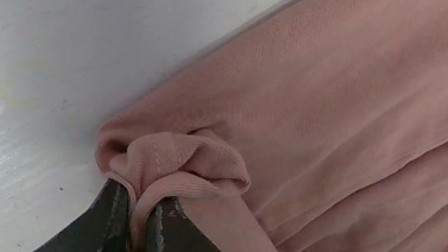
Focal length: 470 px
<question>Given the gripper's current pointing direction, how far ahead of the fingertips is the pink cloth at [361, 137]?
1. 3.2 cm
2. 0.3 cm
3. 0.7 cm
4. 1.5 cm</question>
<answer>1</answer>
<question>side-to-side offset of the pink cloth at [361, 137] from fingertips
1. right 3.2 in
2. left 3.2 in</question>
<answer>1</answer>
